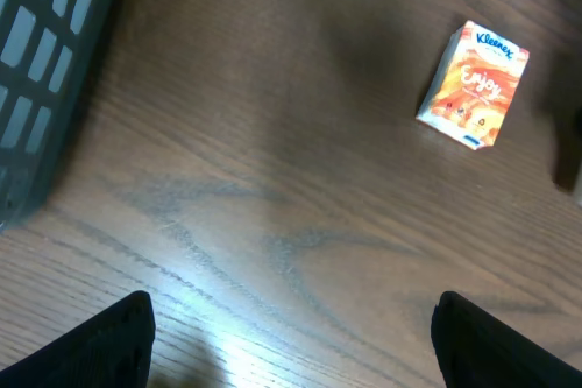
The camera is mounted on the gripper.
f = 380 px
The estimated width of the orange Kleenex tissue pack at (483, 61) is 0.053 meters.
The longest visible dimension of the orange Kleenex tissue pack at (483, 61) is 0.075 meters.
The depth of the orange Kleenex tissue pack at (483, 61) is 0.252 meters.
